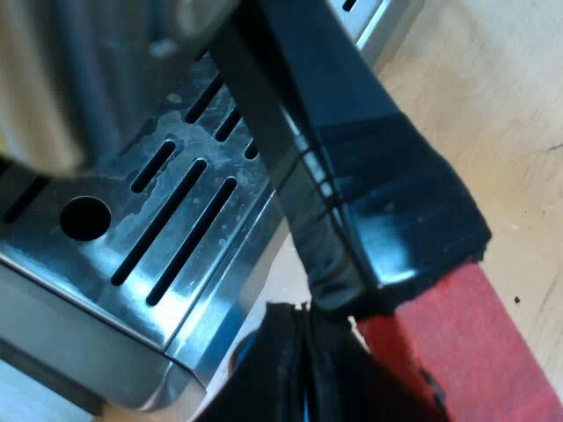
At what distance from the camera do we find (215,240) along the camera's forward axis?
0.223 m

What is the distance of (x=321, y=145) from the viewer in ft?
0.265

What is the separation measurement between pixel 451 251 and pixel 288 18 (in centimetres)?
4.4

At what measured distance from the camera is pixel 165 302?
0.208 metres

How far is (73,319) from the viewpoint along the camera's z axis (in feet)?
0.654

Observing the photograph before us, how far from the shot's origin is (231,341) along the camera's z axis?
24.3cm

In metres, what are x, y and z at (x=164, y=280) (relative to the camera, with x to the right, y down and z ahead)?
(-0.049, 0.022, 0.211)

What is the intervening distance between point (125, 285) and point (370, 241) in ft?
0.494

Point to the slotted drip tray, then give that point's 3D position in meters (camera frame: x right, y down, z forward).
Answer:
(167, 229), at (-0.050, 0.002, 0.219)

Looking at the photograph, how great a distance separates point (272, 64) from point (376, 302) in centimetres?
4.0

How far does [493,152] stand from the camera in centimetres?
35.8

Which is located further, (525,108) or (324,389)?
(525,108)

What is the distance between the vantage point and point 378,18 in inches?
11.55

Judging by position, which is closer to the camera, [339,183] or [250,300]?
[339,183]

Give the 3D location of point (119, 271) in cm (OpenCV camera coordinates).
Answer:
(-6.6, 1.8, 20.8)

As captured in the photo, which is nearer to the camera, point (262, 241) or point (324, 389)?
point (324, 389)

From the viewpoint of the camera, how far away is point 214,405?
7.8 cm

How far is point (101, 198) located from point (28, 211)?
2.7cm
